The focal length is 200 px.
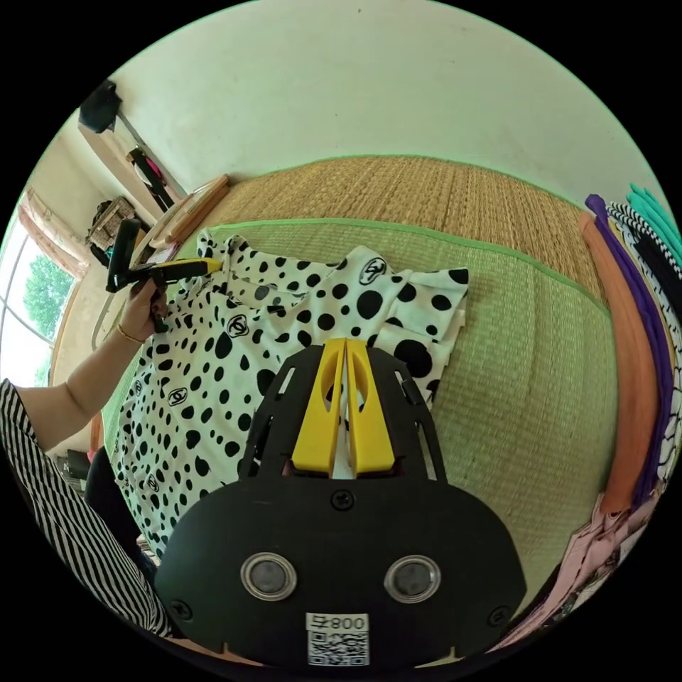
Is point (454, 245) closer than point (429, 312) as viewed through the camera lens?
No

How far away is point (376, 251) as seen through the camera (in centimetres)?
29.1

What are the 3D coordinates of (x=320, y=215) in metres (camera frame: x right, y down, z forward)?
(-0.047, -0.276, 0.373)

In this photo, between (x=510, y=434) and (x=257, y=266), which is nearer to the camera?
(x=510, y=434)

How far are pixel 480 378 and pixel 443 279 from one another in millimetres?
120

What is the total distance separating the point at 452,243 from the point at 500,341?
0.17m

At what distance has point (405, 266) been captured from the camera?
267 millimetres

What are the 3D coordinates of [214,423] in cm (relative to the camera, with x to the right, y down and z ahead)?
(-19.3, 11.7, 25.0)

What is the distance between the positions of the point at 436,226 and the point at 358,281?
18.1 cm

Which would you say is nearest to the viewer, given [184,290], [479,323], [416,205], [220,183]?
[479,323]

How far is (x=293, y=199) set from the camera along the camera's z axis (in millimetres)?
438

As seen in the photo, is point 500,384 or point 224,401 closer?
point 500,384

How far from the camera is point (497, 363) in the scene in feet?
0.60

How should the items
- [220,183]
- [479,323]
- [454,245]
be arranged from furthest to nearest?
[220,183]
[454,245]
[479,323]

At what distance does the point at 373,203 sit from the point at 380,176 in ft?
0.42

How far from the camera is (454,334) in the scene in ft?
0.69

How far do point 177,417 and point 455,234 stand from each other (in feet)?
1.82

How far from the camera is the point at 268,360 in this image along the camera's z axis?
267mm

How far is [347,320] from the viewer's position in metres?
0.25

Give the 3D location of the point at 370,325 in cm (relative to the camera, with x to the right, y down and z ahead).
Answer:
(3.4, -2.4, 23.4)

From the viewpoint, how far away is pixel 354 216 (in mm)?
342

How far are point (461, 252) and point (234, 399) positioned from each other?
403 mm

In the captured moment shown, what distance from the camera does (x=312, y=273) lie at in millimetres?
297
